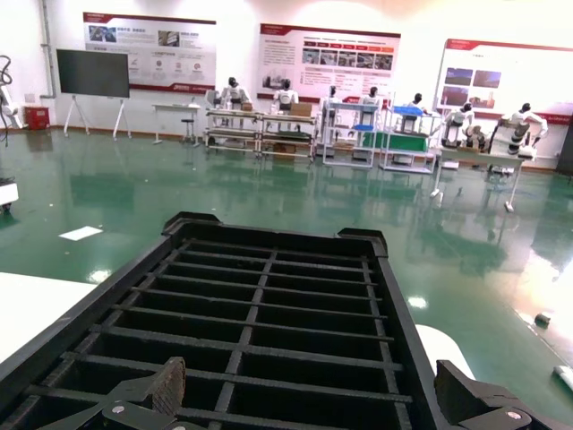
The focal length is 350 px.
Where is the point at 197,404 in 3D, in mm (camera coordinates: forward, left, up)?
(295, 77, -158)

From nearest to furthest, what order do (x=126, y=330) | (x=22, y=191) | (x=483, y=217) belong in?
(x=126, y=330)
(x=22, y=191)
(x=483, y=217)

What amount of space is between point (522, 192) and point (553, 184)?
1.308 metres

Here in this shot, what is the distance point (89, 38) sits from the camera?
627.7cm

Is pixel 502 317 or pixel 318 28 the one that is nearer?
pixel 502 317

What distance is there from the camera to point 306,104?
6269 mm

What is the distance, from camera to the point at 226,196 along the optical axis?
3.848 metres

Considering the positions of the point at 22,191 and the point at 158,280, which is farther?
the point at 22,191

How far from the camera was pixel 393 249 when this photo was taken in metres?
2.951

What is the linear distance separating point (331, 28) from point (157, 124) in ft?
11.942

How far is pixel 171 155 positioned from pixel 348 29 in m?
3.767

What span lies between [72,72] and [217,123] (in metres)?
2.571

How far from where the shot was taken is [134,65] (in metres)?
6.388

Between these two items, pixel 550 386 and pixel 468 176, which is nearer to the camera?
pixel 550 386

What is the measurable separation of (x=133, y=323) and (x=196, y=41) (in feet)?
22.751

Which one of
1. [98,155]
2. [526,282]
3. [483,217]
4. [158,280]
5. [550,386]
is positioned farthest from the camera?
[98,155]

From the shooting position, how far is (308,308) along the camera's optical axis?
1.404ft

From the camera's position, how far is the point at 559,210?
4.618 meters

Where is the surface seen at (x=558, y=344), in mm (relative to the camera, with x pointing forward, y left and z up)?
(1906, -1483, -699)

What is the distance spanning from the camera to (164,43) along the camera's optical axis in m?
6.315

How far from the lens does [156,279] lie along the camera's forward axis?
0.448 metres

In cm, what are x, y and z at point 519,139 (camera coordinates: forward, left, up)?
(433.2, -288.6, 97.3)

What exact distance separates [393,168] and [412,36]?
225.8 centimetres
